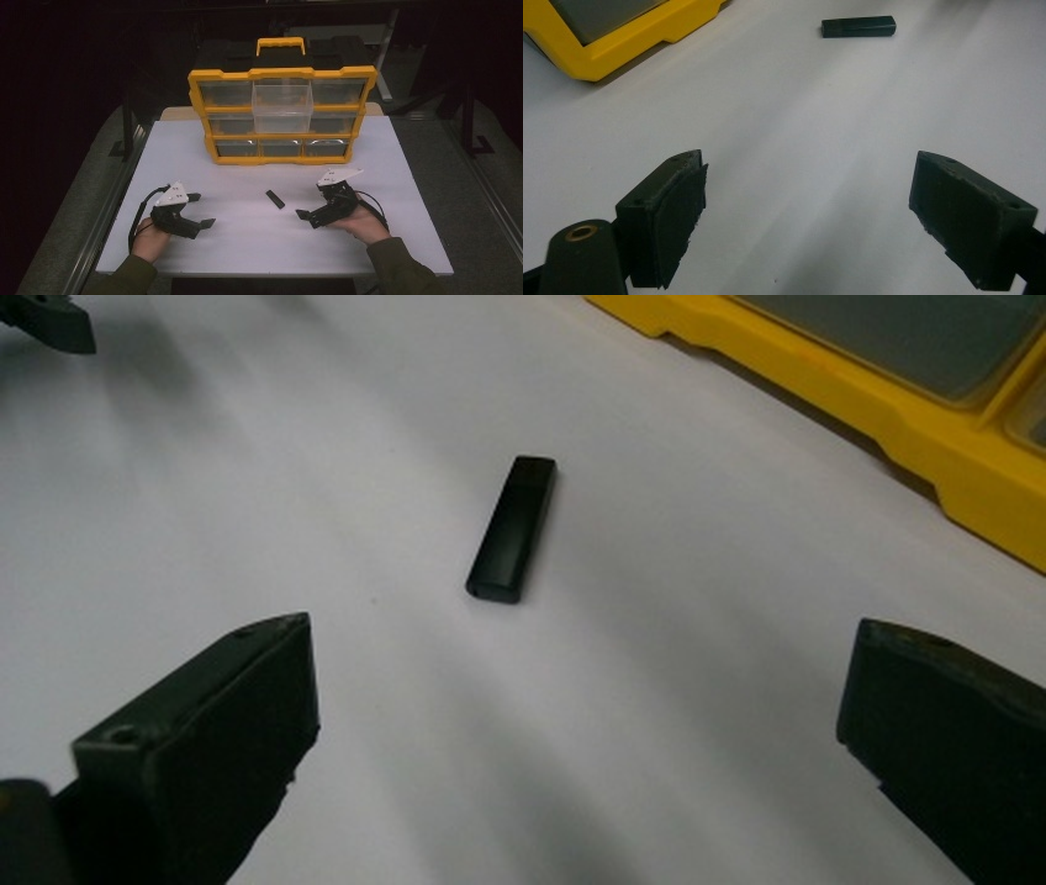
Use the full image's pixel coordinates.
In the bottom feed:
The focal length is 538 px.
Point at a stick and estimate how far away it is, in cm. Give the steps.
Location: (511, 529)
Opposite edges: (491, 520), (538, 536)
Size in the image = sqrt((538 - 491)**2 + (536 - 520)**2) = 50 px
Actual size ~ 1.7 cm
Distance = focal length * actual size / size in the image = 538 * 1.7 / 50 = 18.3 cm
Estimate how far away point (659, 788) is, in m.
0.141
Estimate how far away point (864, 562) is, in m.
0.173
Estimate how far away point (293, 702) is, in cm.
8.0
